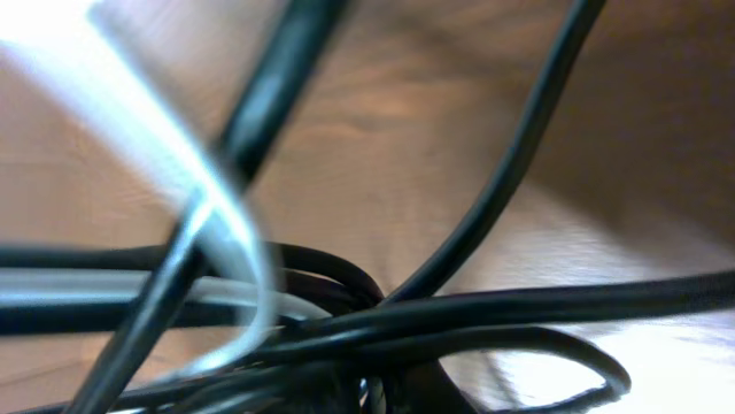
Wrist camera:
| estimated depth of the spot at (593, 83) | 13 centimeters |
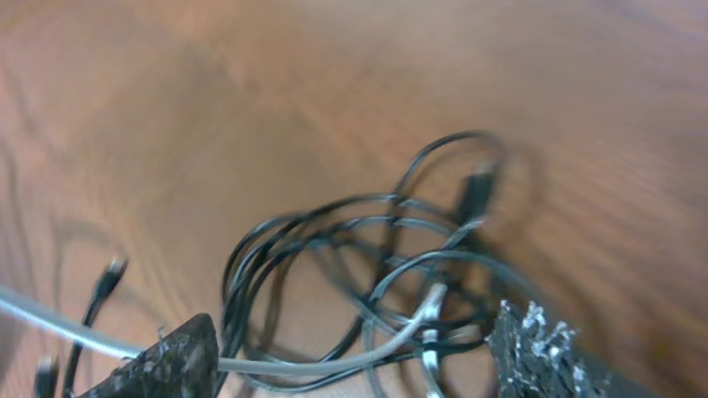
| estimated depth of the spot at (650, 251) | 23 centimeters |
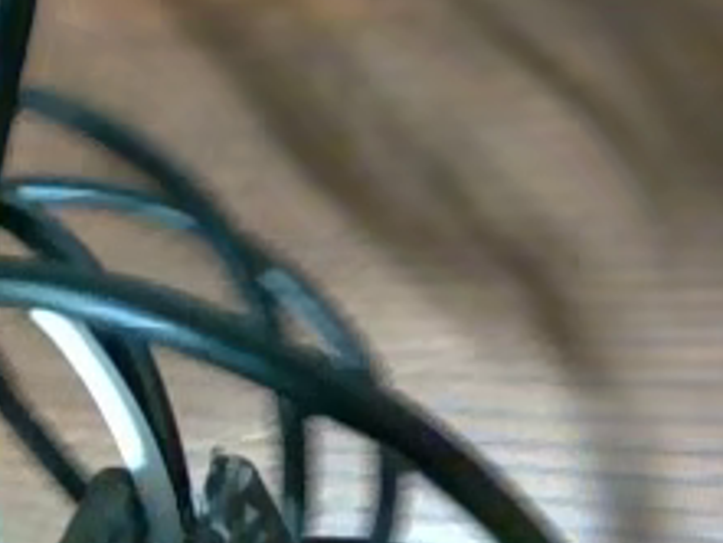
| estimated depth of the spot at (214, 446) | 23 centimeters |
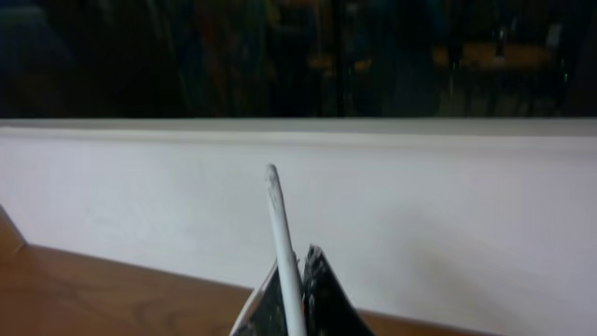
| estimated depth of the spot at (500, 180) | 39 centimeters |
